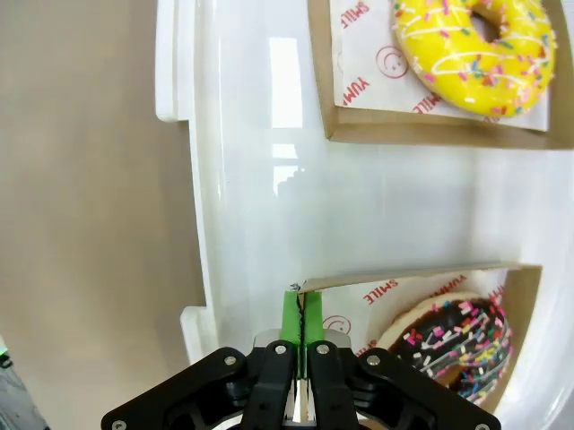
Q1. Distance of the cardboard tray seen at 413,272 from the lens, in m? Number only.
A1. 0.172

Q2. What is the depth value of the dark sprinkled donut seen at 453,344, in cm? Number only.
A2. 14.4

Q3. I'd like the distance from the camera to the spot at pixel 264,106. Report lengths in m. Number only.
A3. 0.158

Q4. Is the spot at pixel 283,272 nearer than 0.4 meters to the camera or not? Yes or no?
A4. yes

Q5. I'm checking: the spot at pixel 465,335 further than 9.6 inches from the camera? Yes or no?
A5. no

